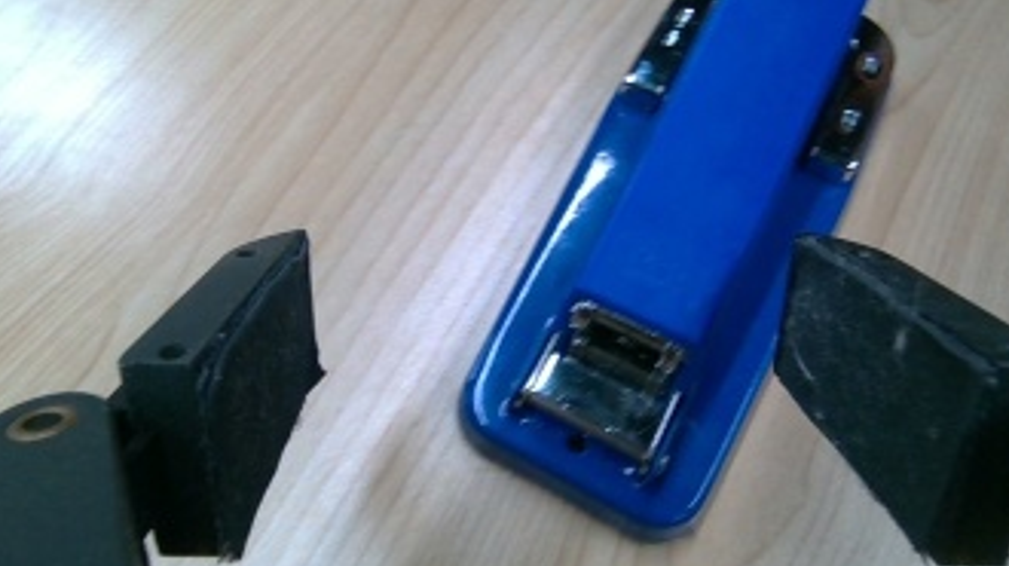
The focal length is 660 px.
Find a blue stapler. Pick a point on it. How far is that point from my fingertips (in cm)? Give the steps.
Where the fingertips would meet: at (540, 301), depth ~ 11.2 cm
Blue stapler: at (622, 362), depth ~ 11.3 cm
Ahead = object depth - fingertip depth = 11.3 - 11.2 = 0.1 cm
Right of the fingertips ~ 1.4 cm
Down from the fingertips ~ 1.0 cm
Straight-line distance = sqrt(ahead**2 + right**2 + down**2) = sqrt(0.1**2 + 1.4**2 + 1.0**2) = 1.7 cm
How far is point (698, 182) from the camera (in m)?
0.11
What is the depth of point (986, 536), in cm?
6.8
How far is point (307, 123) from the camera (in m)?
0.17
